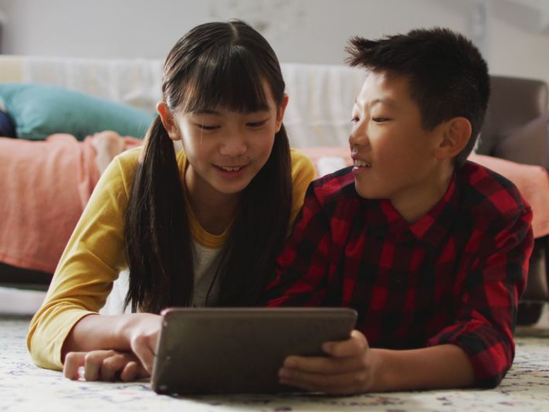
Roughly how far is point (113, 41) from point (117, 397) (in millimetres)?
5398

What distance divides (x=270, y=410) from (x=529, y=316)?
1.61 meters

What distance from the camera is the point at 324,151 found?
1742 mm

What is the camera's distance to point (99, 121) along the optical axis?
78.3 inches

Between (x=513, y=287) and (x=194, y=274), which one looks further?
(x=194, y=274)

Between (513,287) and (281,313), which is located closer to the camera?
(281,313)

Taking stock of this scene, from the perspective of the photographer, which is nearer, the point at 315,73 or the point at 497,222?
the point at 497,222

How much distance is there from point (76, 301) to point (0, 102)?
1491mm

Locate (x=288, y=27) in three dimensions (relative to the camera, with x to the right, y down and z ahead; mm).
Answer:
(115, -1463, 5822)

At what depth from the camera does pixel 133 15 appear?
580 cm

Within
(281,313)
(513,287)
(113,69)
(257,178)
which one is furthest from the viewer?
(113,69)

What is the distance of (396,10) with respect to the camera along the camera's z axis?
592cm

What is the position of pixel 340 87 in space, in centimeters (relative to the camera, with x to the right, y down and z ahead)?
(23, -41, 248)

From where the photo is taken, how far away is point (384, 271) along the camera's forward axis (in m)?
1.00

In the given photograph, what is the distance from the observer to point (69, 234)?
160 centimetres

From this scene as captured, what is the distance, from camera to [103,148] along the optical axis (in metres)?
1.66

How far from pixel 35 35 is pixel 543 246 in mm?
5031

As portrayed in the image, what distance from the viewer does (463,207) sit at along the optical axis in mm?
973

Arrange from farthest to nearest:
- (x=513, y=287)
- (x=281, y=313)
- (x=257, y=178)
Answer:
(x=257, y=178) → (x=513, y=287) → (x=281, y=313)

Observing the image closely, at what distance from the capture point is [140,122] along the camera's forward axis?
6.63 ft

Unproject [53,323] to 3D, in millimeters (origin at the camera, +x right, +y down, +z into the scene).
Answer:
(-284, 151, 919)

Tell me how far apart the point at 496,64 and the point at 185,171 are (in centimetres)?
461

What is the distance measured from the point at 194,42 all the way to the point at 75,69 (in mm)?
1588
